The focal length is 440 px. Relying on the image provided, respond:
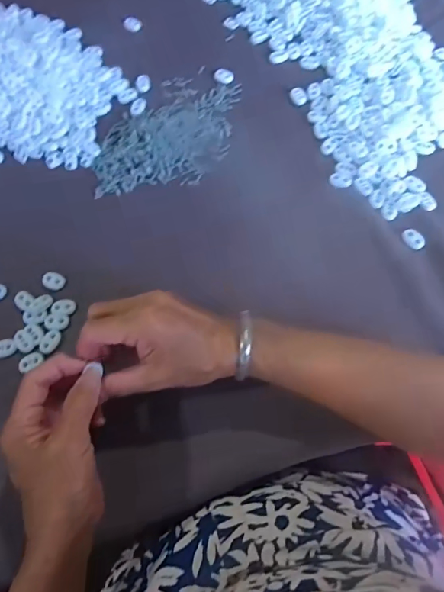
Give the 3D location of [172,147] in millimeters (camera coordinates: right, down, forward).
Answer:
(-54, -164, 483)

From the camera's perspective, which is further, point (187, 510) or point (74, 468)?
point (187, 510)

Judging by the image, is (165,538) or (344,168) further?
(344,168)

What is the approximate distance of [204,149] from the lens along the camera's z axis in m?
0.487

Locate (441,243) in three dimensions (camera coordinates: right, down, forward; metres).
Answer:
(0.212, -0.051, 0.424)

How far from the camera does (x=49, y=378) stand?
324 millimetres

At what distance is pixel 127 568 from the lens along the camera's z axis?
1.205 feet

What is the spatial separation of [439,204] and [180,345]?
0.306m

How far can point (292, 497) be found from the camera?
355 mm

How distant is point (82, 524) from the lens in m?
0.294

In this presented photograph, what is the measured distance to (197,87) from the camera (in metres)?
0.523

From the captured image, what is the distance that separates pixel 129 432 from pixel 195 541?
0.325 ft

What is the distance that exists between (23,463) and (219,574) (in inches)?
6.09

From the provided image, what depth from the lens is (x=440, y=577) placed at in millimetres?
323

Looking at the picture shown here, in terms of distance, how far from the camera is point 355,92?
0.495 meters

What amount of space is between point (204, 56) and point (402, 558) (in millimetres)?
565

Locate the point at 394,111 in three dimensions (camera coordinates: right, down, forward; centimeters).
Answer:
(18.6, -20.0, 47.4)

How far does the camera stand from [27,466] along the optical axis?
29.0cm

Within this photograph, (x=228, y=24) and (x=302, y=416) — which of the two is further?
(x=228, y=24)

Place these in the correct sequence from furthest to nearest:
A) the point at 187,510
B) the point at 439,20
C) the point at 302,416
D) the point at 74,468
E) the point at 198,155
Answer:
the point at 439,20, the point at 198,155, the point at 302,416, the point at 187,510, the point at 74,468

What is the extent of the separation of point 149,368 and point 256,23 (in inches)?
18.51

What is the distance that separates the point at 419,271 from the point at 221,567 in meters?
0.305

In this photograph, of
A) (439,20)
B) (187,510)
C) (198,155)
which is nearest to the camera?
(187,510)
